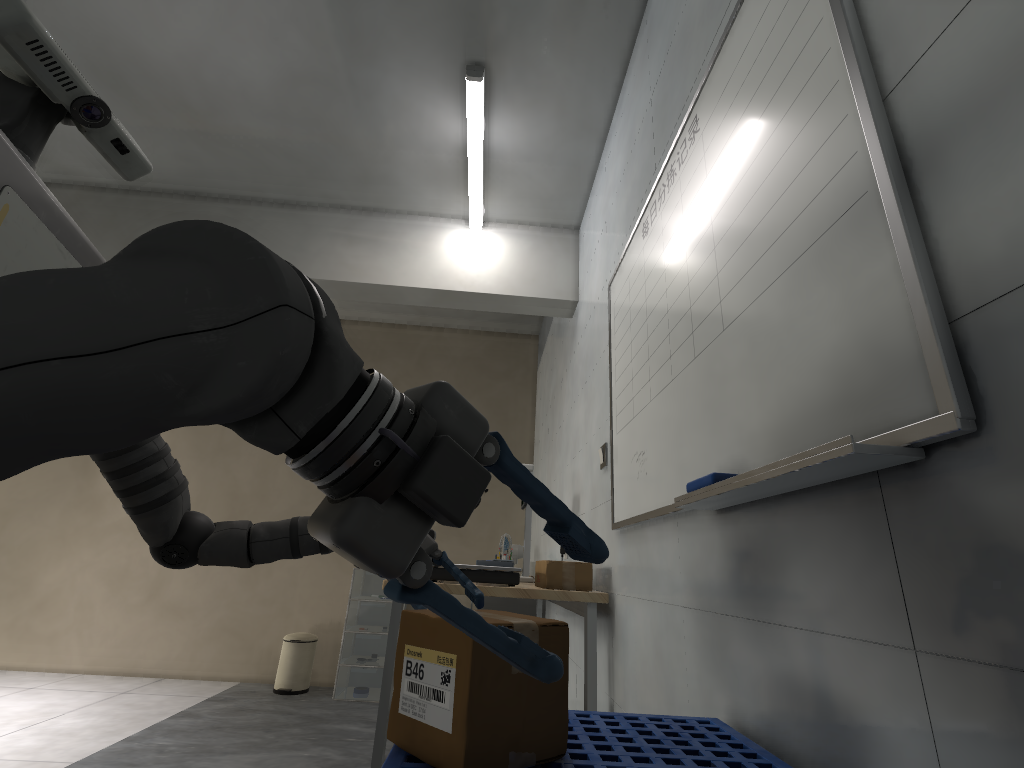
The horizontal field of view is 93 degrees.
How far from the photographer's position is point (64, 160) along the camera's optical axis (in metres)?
2.551

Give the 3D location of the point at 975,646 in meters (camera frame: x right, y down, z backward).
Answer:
(0.403, 0.228, -0.423)

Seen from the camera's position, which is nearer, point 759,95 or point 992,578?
point 992,578

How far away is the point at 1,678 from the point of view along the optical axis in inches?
137.01

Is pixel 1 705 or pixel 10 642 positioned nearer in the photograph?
pixel 1 705

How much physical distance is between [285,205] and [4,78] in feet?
7.767

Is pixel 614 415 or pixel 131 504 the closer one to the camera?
pixel 131 504

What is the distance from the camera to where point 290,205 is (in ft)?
9.062

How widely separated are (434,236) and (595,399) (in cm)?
139.0

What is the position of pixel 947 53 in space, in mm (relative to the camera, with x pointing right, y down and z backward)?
(443, -336, -495)

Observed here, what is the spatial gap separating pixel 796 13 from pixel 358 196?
2.360 meters

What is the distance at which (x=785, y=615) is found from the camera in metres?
0.684

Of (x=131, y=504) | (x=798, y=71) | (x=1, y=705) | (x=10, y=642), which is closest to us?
(x=798, y=71)

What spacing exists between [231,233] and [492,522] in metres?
4.314

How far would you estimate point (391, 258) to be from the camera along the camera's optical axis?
2.681 meters

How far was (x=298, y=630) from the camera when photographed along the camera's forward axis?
12.858 ft

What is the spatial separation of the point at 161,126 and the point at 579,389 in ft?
7.753

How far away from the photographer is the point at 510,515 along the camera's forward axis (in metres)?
4.344

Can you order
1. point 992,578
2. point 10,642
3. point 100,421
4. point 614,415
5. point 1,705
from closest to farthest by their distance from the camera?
1. point 100,421
2. point 992,578
3. point 614,415
4. point 1,705
5. point 10,642

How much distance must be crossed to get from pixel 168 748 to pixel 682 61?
363.5 cm

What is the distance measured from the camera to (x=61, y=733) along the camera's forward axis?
254.5cm

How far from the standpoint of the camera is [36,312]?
0.166 m

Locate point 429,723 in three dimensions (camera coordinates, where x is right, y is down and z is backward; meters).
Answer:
(-0.094, 0.388, -0.556)
